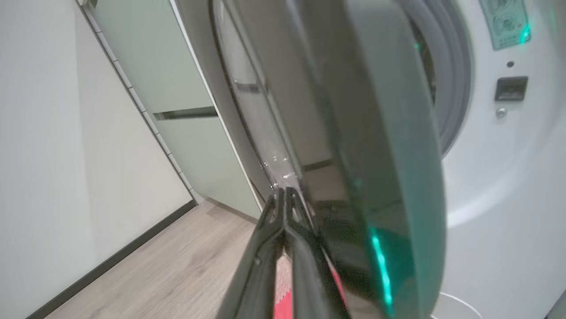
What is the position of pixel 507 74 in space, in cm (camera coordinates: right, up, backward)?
(21.2, 9.7, -19.4)

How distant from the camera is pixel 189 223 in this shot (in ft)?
3.505

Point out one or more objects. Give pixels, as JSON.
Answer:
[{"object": "washing machine door", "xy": [389, 154]}]

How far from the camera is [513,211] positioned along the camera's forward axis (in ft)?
0.774

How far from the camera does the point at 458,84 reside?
224mm

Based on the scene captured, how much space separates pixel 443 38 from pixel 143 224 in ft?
3.956

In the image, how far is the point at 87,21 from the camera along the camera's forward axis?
73.3 centimetres

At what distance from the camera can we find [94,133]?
81.9 cm

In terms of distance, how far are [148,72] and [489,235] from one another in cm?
93.9

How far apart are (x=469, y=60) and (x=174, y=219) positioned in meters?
1.225

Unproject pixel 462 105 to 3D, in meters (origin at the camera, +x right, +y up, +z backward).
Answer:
(0.197, 0.079, -0.232)

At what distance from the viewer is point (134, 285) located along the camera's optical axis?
2.647 feet

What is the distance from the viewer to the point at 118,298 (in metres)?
0.776

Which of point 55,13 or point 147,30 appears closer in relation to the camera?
point 147,30

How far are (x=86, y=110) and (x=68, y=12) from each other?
33.1cm

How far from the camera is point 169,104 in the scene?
73.3 cm

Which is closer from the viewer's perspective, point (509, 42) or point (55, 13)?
point (509, 42)

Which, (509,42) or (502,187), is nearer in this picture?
(509,42)
